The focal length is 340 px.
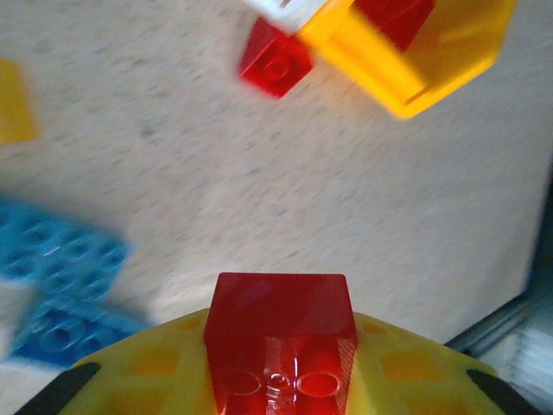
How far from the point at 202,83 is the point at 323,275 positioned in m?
0.146

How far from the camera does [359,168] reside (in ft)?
0.920

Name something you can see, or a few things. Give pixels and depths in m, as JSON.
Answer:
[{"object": "red brick", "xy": [281, 324], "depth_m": 0.071}]

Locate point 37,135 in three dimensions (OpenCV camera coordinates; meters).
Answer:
(-0.108, -0.032, 0.150)

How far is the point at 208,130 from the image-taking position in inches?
7.75

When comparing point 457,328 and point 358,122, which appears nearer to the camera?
point 358,122

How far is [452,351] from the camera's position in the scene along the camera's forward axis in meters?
0.068

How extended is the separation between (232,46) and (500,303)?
23.65 inches

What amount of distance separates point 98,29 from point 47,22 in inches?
0.76

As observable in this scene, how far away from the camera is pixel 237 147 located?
210 mm

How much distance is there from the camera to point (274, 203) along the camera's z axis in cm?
23.6

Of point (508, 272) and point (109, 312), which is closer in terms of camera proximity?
point (109, 312)

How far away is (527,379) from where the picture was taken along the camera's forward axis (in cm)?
65.3

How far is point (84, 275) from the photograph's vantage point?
0.156 metres

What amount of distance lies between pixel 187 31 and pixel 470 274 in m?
0.463

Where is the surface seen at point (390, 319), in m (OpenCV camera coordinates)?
(0.124, 0.122, 0.364)

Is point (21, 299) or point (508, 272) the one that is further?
point (508, 272)

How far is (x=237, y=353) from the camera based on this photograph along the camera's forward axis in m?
0.071
